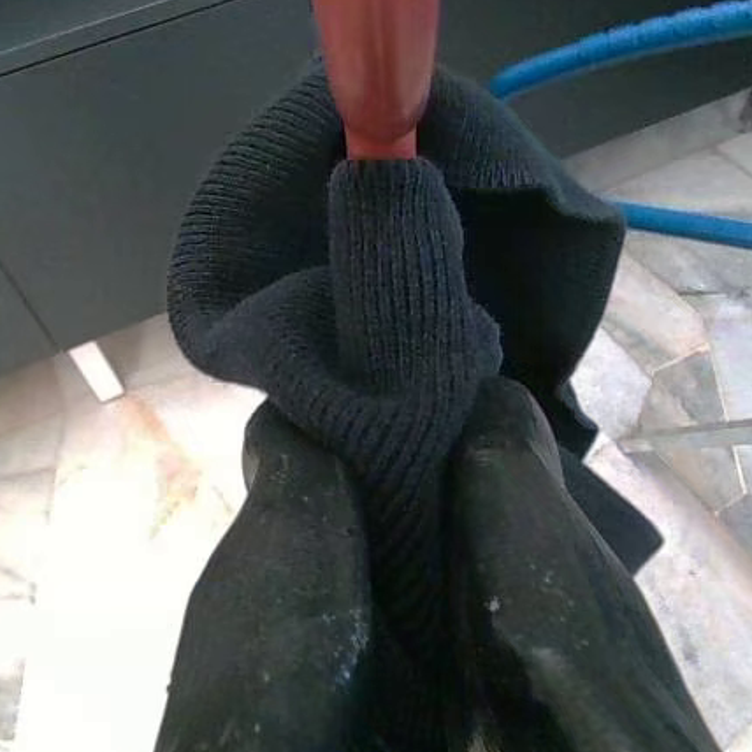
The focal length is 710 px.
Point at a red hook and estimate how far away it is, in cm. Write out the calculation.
Location: (375, 43)
Endpoints: (325, 61), (434, 61)
Apparent size = 434 - 325 = 109 px
True size: about 1.0 cm
Distance from the camera = focal length * true size / apparent size = 710 * 1.0 / 109 = 6.5 cm
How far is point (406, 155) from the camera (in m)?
0.076
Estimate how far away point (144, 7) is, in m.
0.547
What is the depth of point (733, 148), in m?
1.138
